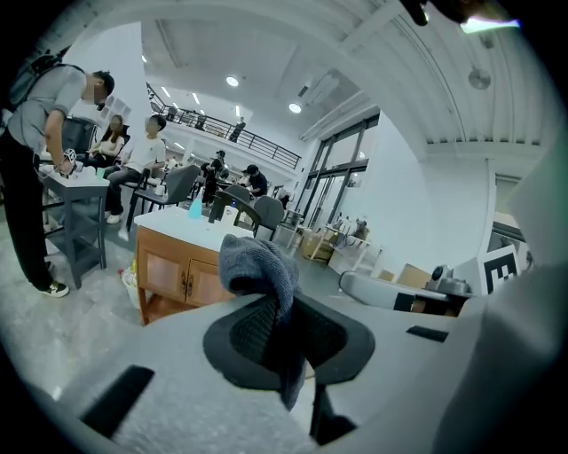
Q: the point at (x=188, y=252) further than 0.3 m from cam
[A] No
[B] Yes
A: [B] Yes
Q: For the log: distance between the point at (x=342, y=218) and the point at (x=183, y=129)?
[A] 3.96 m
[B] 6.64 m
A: [B] 6.64 m
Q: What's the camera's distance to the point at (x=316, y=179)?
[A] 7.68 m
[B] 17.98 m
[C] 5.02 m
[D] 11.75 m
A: [C] 5.02 m
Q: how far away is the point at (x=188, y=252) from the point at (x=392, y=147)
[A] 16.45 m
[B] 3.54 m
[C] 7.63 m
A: [B] 3.54 m
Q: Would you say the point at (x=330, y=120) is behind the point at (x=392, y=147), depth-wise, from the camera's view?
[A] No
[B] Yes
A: [B] Yes
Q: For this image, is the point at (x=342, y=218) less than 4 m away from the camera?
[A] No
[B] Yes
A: [B] Yes
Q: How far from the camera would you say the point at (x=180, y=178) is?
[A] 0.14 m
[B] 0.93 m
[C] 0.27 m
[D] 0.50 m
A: [B] 0.93 m
